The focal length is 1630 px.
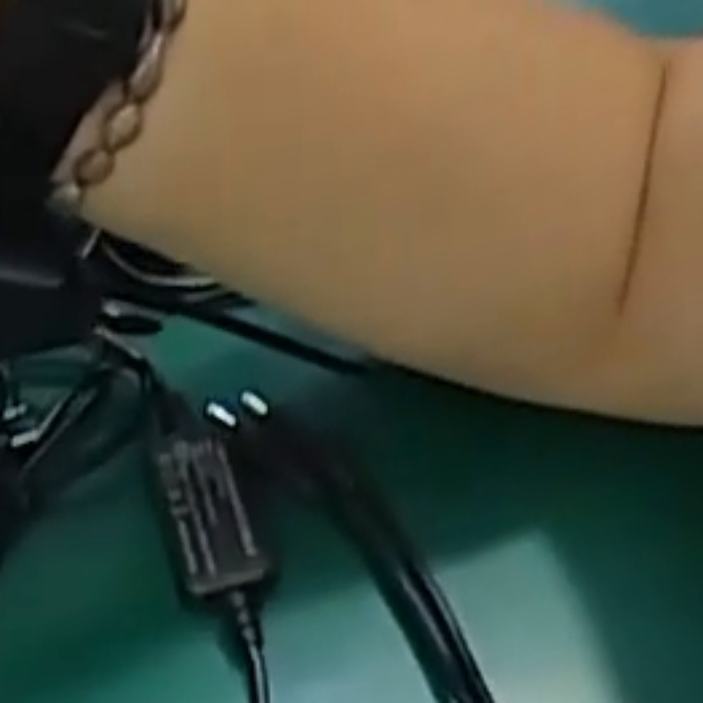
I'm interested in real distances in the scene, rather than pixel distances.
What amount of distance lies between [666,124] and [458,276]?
57 mm

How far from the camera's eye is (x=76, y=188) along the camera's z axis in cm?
28.3

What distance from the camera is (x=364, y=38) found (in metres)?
0.319

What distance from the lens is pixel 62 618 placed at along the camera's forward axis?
1.231 feet

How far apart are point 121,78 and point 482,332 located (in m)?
0.113

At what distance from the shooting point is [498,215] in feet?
1.128

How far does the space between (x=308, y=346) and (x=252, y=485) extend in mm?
41

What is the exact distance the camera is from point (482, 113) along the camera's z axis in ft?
1.109

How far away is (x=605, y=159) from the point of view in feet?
1.152

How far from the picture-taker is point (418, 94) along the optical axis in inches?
12.97

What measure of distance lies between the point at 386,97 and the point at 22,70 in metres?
0.087

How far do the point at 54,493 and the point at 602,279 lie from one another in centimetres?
13.4

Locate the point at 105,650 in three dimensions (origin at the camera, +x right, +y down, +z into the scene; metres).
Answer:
(-0.056, 0.068, 0.378)

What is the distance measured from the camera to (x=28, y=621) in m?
0.372

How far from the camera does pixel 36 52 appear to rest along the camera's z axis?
26.0 centimetres

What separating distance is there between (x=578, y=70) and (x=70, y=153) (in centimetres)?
12.3

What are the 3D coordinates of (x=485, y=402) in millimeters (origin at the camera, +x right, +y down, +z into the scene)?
(31, 12, 384)

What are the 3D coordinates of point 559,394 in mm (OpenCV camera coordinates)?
(48, 10, 375)
